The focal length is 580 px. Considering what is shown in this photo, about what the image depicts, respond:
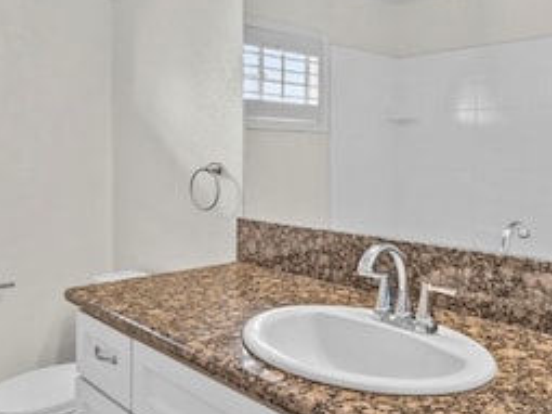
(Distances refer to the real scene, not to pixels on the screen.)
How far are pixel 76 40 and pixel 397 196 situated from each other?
5.34 feet

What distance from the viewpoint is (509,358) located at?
43.1 inches

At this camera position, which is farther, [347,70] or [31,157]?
[31,157]

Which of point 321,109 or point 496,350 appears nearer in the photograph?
point 496,350

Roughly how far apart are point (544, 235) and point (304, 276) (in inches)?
27.0

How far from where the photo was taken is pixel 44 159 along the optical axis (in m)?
2.36

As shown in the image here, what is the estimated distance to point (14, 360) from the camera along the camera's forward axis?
7.75 feet

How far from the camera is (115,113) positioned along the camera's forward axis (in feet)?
8.31

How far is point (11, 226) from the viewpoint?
230 cm

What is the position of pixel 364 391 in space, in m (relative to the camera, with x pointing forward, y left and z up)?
(0.95, -0.13, -0.28)

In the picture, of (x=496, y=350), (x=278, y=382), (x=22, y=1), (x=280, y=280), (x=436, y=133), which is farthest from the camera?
(x=22, y=1)

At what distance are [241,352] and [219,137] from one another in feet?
3.46

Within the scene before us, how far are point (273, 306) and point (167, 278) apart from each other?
399mm

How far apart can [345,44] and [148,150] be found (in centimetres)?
107

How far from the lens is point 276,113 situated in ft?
6.02

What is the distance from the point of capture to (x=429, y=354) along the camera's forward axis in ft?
3.84

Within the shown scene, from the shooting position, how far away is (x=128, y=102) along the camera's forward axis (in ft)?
8.02

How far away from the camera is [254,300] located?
4.84 feet

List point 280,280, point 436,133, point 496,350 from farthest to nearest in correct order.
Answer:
1. point 280,280
2. point 436,133
3. point 496,350

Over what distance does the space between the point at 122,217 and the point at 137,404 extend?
1.38 meters

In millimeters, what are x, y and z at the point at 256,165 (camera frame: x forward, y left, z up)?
(1896, 70, 139)

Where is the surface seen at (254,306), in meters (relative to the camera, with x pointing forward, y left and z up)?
(1.42, 0.06, -0.23)

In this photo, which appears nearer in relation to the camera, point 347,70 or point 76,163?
point 347,70
